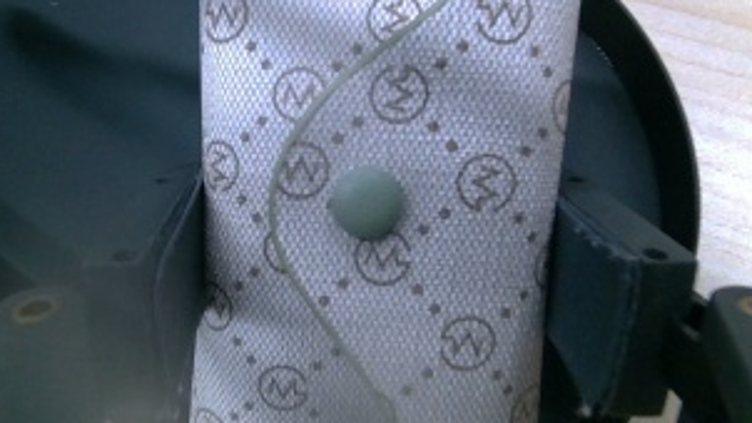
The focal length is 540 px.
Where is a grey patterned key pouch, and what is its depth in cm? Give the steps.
Position in the image: (389, 48)
Edges: (205, 180), (556, 188)
Apparent span = √((556 - 205)² + (188 - 180)²) = 351 px
Real span ≈ 5.3 cm
Depth = focal length · real span / apparent span = 540 · 5.3 / 351 = 8.2 cm
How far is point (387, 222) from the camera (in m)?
0.079
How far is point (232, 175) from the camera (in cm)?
8.4
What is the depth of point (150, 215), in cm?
8.0
